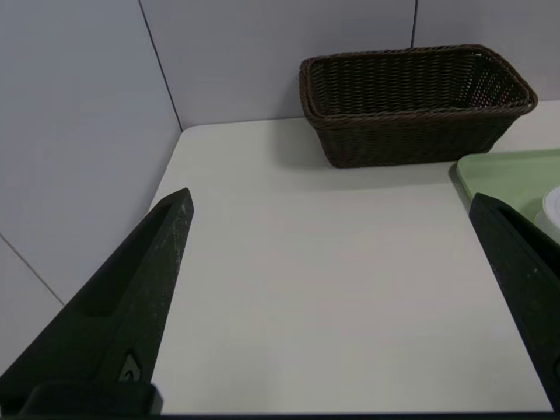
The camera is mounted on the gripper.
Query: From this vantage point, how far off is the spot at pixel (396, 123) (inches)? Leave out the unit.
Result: 17.8
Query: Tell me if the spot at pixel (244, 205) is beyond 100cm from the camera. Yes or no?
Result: no
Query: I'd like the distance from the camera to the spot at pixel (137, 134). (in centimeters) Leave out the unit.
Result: 53.5
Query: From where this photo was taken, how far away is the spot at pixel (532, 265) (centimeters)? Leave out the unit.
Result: 8.6
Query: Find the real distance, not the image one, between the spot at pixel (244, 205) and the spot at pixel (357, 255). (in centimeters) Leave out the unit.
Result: 17.3
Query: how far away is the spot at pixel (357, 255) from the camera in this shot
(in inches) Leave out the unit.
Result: 16.8
